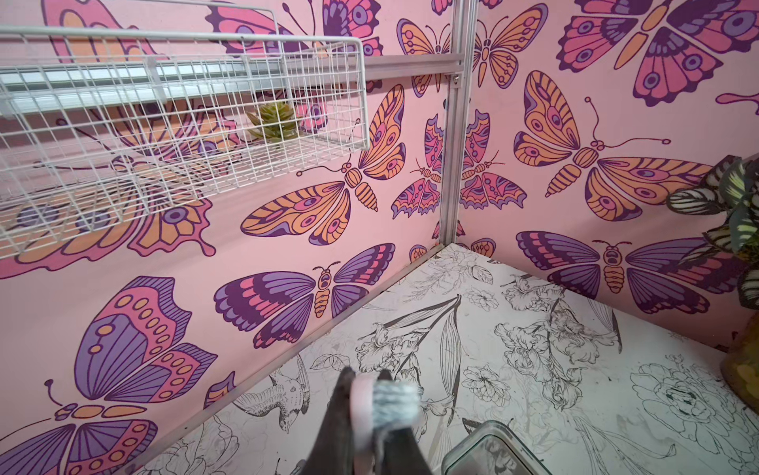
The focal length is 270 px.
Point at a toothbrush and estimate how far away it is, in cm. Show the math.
Location: (386, 401)
Edges: (351, 424), (413, 424)
Size in the image = 413 − 351 = 62 px
Physical size ≈ 1.6 cm
Depth = focal length × physical size ÷ size in the image = 270 × 1.6 ÷ 62 = 7.0 cm
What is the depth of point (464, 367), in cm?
41.5
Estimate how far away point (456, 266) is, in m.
0.636
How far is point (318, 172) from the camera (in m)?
0.438
